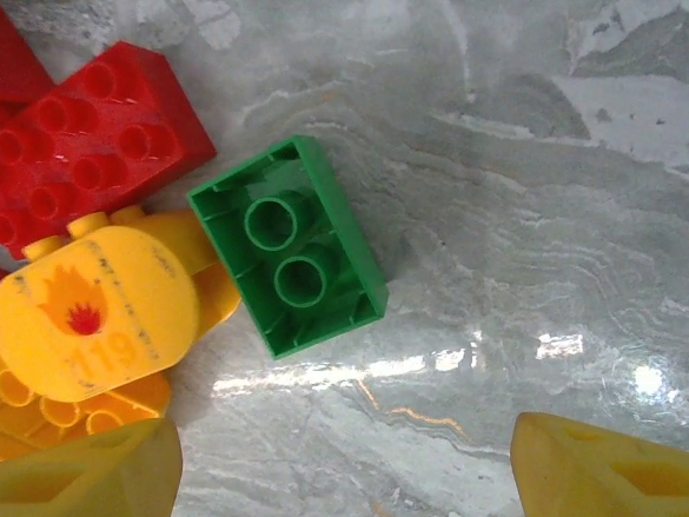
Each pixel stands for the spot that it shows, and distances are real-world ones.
**Question:** I want to know how far the spot at (366, 212) is from the spot at (222, 423).
**Answer:** roughly 8.7 centimetres

**Question:** I want to know how far the spot at (5, 174) is from the spot at (94, 99).
**Answer:** roughly 3.7 centimetres

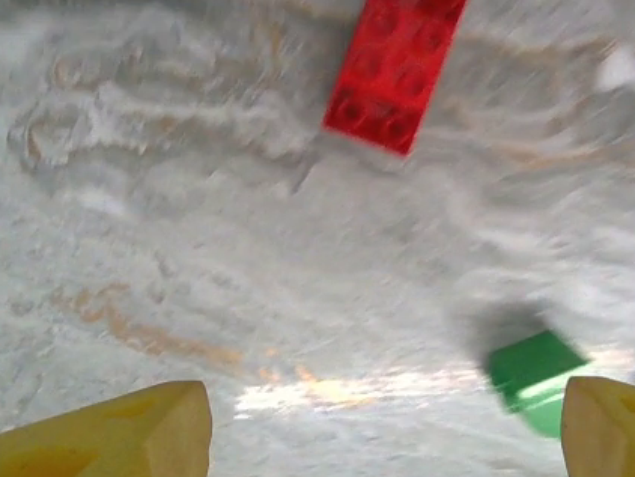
**Question:** I want to know how far the spot at (253, 161) is from the spot at (399, 384).
**Answer:** roughly 10.5 centimetres

**Question:** I want to know how far the spot at (586, 420) is from the spot at (243, 6).
**Answer:** roughly 17.5 centimetres

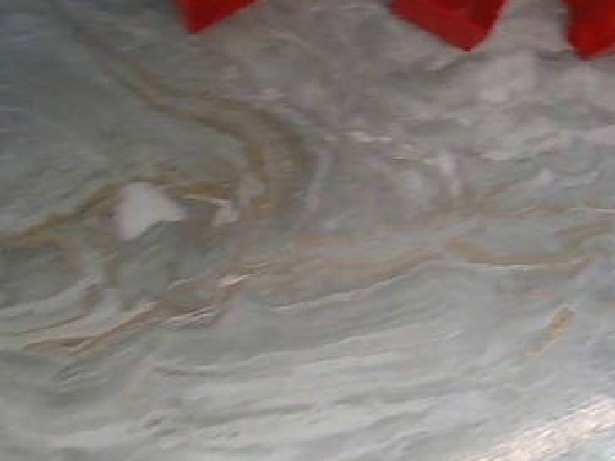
**Question:** I want to know how far the spot at (142, 166) is from the spot at (353, 377).
**Answer:** roughly 10.2 centimetres

**Question:** I want to know how far the spot at (185, 375) is from the spot at (587, 458).
**Answer:** roughly 15.0 centimetres

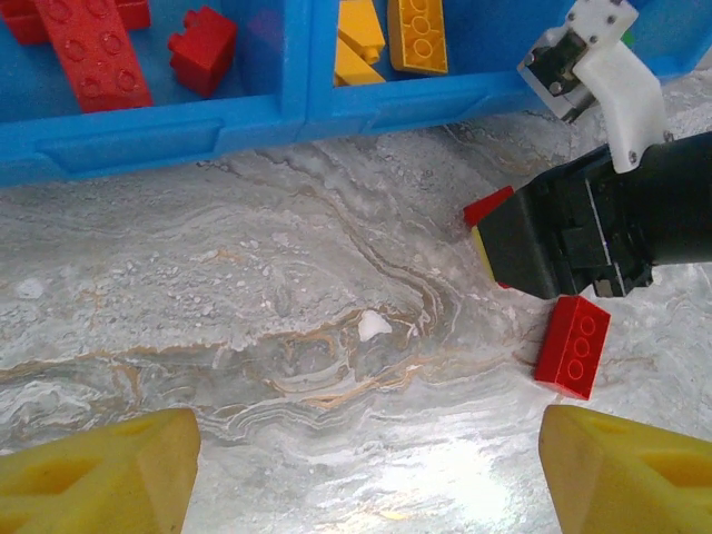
**Question:** I want to know how far the spot at (88, 347) is from the spot at (521, 457).
**Answer:** roughly 27.0 centimetres

**Question:** I want to know how far the spot at (609, 446) is from the spot at (82, 184).
**Answer:** roughly 25.1 centimetres

